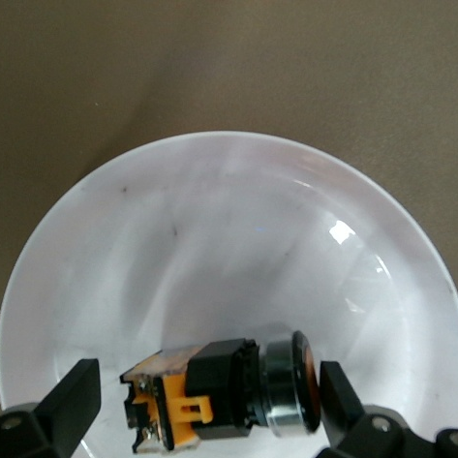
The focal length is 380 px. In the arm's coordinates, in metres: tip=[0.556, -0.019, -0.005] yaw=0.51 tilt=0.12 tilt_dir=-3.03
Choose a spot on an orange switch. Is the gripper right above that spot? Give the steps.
Orange switch: at (228, 391)
Going straight down, the gripper lands at: (214, 370)
Gap right in the image ~ 0.011 m
Gap up in the image ~ 0.007 m (as if seen from straight overhead; perspective puts the point's pixel below the landing spot)
Image right, in the arm's axes = (cos(yaw), sin(yaw)) = (cos(0.51), sin(0.51)) = (0.873, 0.488)
Image up, in the arm's axes = (-sin(yaw), cos(yaw)) = (-0.488, 0.873)
Move = gap right * image right + gap up * image up = 0.011 * (0.873, 0.488) + 0.007 * (-0.488, 0.873) = (0.006, 0.011) m
Goal = tip + move = (0.556, -0.019) + (0.006, 0.011) = (0.562, -0.008) m
Distance to move = sqrt(0.006**2 + 0.011**2) = 0.013 m
Lined up (within 0.02 m)? 0.013 < 0.02, so yes
